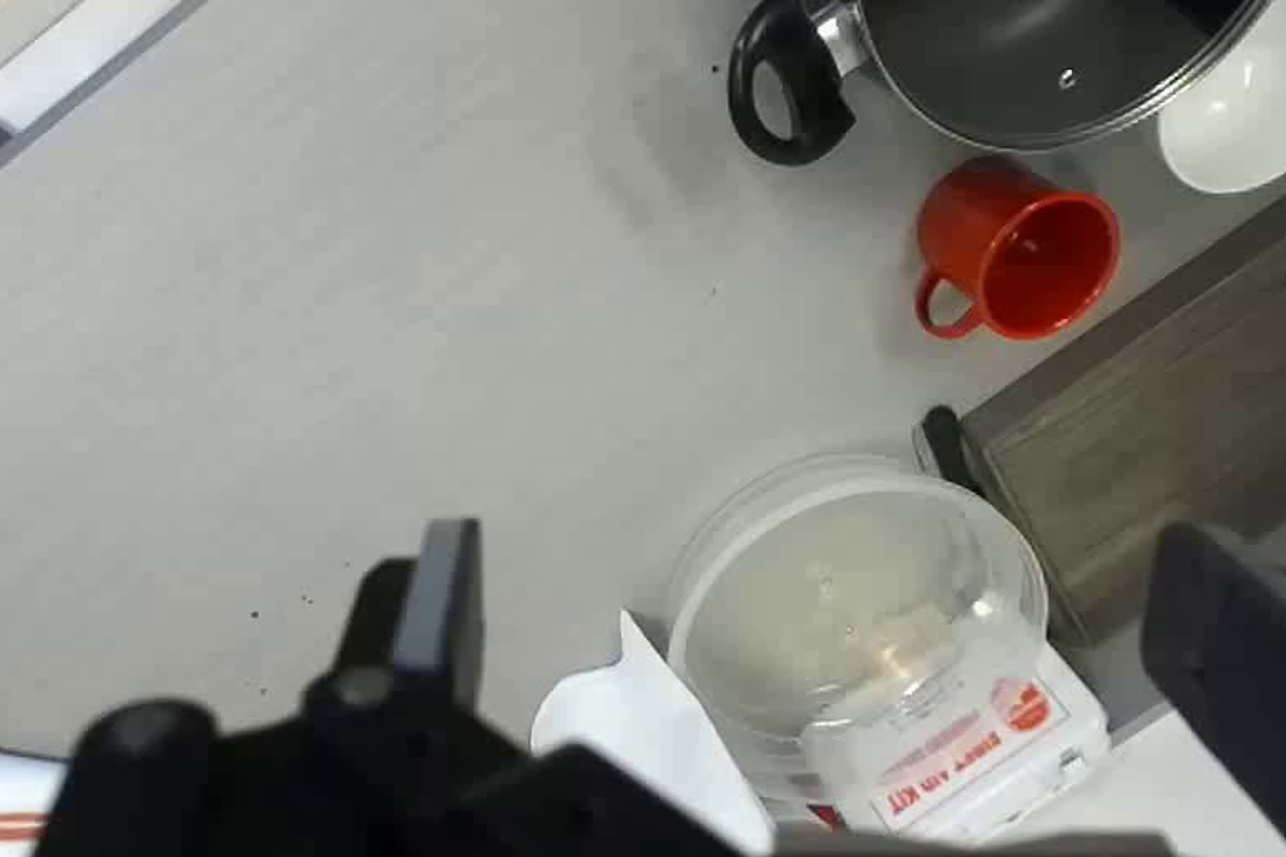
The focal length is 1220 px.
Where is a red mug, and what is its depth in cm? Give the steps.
Pixel: (1019, 236)
Edge pixels: (918, 247), (1118, 251)
Apparent size = √((1118 - 918)² + (251 - 247)²) = 200 px
Real size ≈ 11.5 cm
Depth = focal length · real size / apparent size = 1220 · 11.5 / 200 = 70.2 cm
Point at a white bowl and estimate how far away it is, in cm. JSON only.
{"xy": [1255, 115], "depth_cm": 74.7}
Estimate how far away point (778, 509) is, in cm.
80.4
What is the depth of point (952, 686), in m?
0.876
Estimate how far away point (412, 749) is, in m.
0.107
